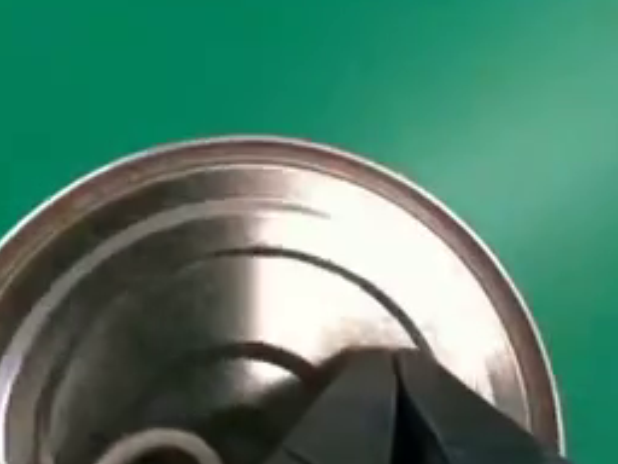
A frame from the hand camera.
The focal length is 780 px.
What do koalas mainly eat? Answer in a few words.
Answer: Eucalyptus leaves
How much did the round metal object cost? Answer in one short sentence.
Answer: I can't tell its price from the photo.
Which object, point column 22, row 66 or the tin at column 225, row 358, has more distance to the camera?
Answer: Point column 22, row 66.
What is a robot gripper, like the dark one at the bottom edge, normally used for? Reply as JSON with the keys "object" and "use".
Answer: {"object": "robot gripper", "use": "grasping and moving things"}
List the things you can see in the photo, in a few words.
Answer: Round silver metal object, green surface, dark gripper
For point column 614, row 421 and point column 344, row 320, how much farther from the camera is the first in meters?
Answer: 0.035 m.
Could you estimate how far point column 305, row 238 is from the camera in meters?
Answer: 0.111 m.
